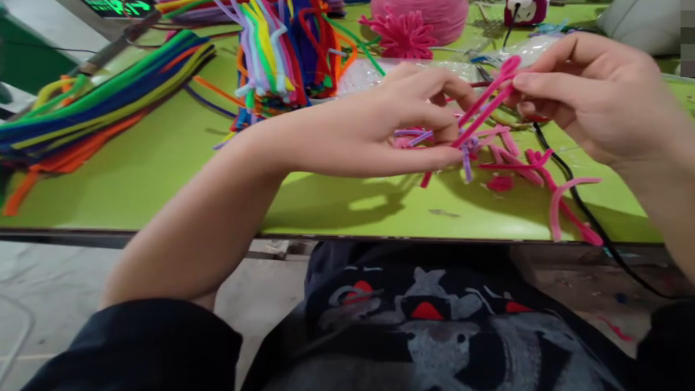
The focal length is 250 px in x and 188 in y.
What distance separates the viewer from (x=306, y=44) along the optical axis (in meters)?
0.343

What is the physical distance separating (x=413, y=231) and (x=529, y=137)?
0.667ft

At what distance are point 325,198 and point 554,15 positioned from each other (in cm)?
59.4

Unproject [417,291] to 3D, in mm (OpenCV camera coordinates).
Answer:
(77, 137, 274)

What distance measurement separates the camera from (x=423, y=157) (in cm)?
14.1

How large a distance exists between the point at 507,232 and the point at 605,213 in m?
0.100

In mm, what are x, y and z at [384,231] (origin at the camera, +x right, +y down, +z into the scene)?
(36, 44, 239)

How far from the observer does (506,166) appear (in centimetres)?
23.6

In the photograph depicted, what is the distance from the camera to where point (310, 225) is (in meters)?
0.265

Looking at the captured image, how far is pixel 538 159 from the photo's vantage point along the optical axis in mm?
229

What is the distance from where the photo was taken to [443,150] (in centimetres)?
14.3

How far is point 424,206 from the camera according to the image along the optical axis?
23.7 centimetres

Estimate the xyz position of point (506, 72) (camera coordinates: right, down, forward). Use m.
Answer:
(0.114, -0.119, 0.152)

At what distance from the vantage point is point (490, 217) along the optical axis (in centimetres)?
21.4

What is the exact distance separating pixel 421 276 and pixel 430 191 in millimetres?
142

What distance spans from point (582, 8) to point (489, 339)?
0.708 meters

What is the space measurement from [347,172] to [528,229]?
7.17 inches

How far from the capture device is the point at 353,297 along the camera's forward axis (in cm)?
28.6
